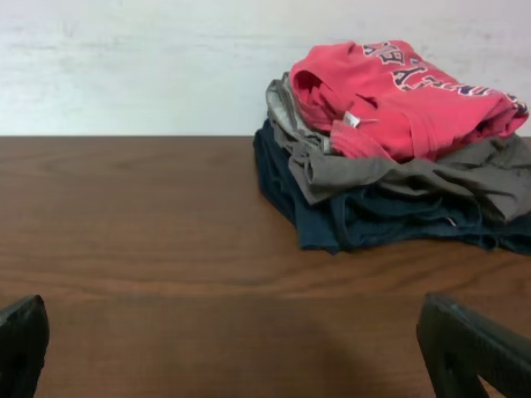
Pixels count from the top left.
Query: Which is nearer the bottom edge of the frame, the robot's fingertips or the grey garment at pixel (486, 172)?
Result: The robot's fingertips.
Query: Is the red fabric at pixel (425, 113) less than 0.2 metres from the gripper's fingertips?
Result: No.
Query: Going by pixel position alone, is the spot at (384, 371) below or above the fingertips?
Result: Below.
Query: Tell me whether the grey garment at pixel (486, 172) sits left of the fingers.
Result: No.
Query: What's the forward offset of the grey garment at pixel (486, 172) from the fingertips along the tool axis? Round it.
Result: 10 inches.
